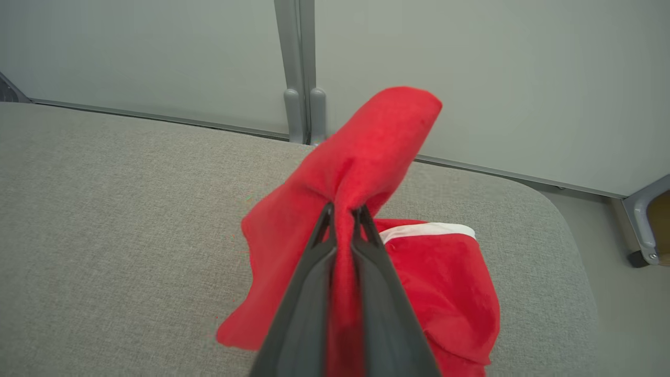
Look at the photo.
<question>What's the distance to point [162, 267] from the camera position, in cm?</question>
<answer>24.7 cm</answer>
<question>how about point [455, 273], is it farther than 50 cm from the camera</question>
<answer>no</answer>
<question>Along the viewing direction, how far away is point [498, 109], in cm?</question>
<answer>51.0 cm</answer>
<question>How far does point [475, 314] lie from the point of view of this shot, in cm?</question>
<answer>21.2 cm</answer>
